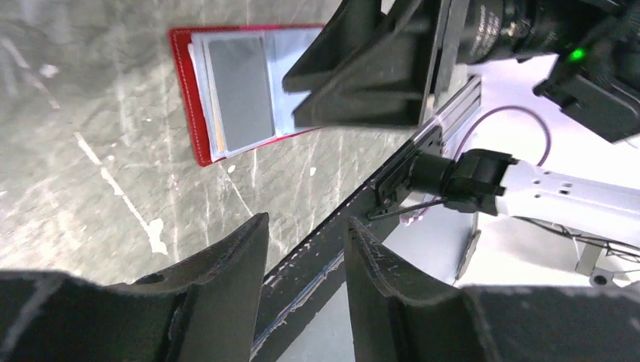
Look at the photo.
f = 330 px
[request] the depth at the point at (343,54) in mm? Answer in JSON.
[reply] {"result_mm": 247}
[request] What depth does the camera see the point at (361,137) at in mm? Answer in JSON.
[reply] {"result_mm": 426}
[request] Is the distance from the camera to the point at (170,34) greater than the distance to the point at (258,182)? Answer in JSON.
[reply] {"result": false}
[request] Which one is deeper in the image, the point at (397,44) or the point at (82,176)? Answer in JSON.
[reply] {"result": "point at (82,176)"}
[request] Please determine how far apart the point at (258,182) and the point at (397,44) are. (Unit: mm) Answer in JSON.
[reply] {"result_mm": 189}
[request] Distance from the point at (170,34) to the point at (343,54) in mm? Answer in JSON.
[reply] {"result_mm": 125}
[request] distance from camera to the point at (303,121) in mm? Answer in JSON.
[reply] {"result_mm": 208}
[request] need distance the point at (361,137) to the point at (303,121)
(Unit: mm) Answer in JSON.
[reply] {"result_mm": 228}
